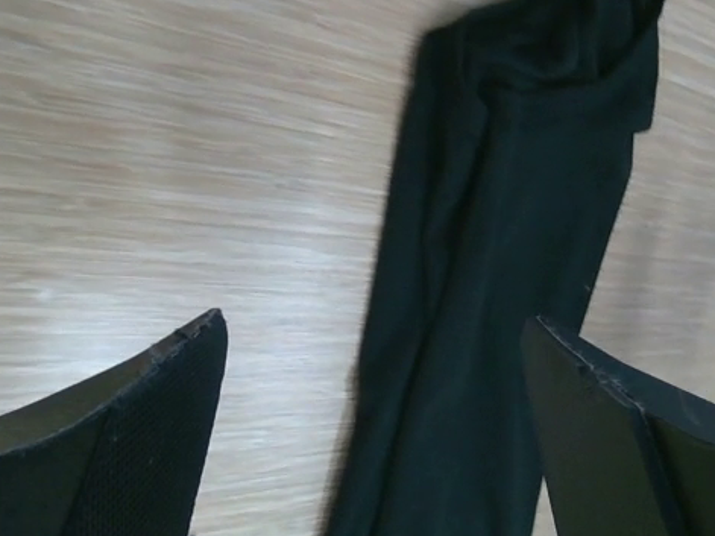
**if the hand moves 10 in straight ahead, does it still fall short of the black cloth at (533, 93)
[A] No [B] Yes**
A

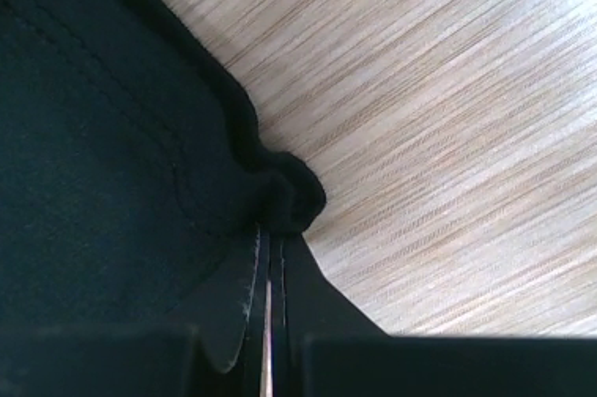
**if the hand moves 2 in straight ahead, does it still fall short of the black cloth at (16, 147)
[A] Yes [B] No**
B

